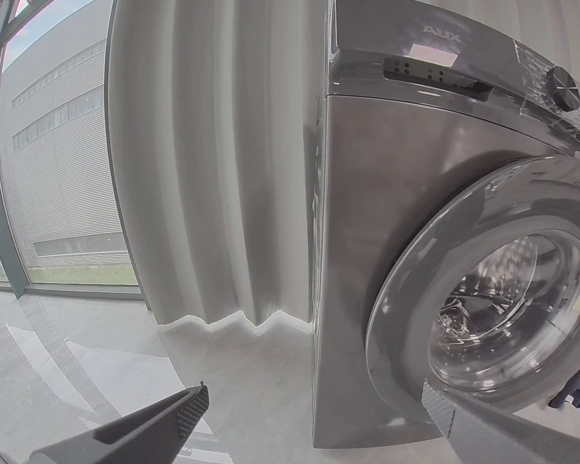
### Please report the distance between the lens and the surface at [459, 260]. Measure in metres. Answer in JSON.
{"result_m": 0.217}

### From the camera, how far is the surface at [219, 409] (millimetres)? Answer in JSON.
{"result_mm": 555}

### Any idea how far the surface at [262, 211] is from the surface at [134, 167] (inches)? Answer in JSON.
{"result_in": 19.1}

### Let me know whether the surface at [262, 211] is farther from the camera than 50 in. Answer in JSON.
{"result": false}

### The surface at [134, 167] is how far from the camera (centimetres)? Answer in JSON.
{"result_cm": 73.0}

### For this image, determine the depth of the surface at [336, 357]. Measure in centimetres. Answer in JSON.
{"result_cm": 30.4}

